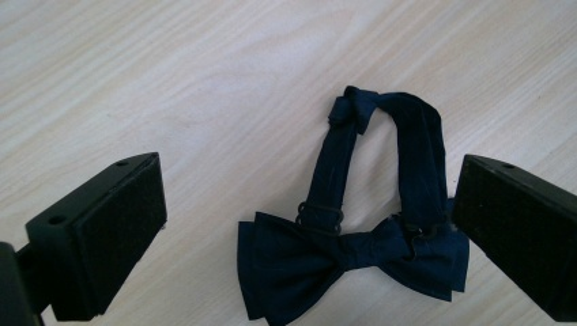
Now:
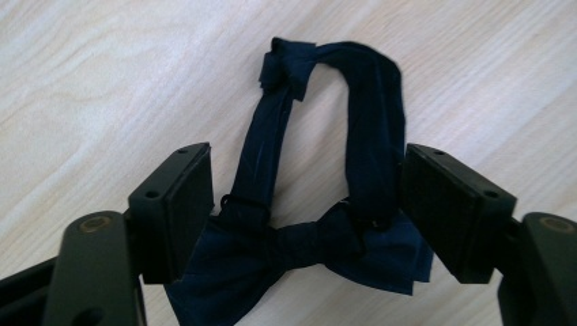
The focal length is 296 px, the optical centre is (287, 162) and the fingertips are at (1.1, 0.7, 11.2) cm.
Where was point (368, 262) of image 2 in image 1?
[415, 268]
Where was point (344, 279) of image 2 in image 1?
[395, 281]
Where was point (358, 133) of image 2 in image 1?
[409, 160]
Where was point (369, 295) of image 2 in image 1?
[415, 299]
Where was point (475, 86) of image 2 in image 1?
[495, 132]
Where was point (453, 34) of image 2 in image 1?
[476, 93]
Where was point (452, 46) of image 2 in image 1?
[475, 102]
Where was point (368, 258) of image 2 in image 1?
[415, 264]
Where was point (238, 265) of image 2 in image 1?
[310, 261]
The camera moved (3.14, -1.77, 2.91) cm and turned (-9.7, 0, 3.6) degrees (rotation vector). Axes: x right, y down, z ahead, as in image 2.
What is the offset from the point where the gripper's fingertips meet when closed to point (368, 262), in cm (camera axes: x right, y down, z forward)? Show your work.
In image 1: (415, 268)
Lens distortion: small
Without the rotation = (415, 268) rotated by (9.7, 0, -3.6) degrees = (414, 206)
Disparity in y = 206 - 262 = -56 px
Pixels from centre = 206 - 162 = 44 px
Depth = (focal length · move down - pixels from centre · move ahead) / disparity = (296 · (-1.77) - 44 · 2.91) / (-56) = (-523.92 - 128.04) / (-56) = -651.96 / (-56) = 11.6 cm
Right of the camera = (x - centre x) · depth / focal length = (368 - 287) · 11.6 / 296 = 3.2 cm
Down from the camera = (y - centre y) · depth / focal length = (262 - 162) · 11.6 / 296 = 3.9 cm
From the fingertips = (right, down, depth) - fingertips = (3.2, 3.9, 11.6) - (1.1, 0.7, 11.2) = (2.1, 3.2, 0.4) cm
If I closed now, would that point be between the fingertips? no
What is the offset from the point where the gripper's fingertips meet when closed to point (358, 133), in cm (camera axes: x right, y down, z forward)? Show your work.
In image 1: (409, 160)
Lens distortion: small
Without the rotation = (409, 160) rotated by (9.7, 0, -3.6) degrees = (409, 102)
Disparity in x = 409 - 358 = 51 px
Pixels from centre = 409 - 287 = 122 px
Depth = (focal length · move right - pixels from centre · move ahead) / disparity = (296 · 3.14 - 122 · 2.91) / 51 = (929.44 - 355.02) / 51 = 574.42 / 51 = 11.3 cm
Right of the camera = (x - centre x) · depth / focal length = (358 - 287) · 11.3 / 296 = 2.7 cm
Down from the camera = (y - centre y) · depth / focal length = (133 - 162) · 11.3 / 296 = -1.1 cm
From the fingertips = (right, down, depth) - fingertips = (2.7, -1.1, 11.3) - (1.1, 0.7, 11.2) = (1.6, -1.8, 0.1) cm
If I closed now, would that point be between the fingertips? maybe
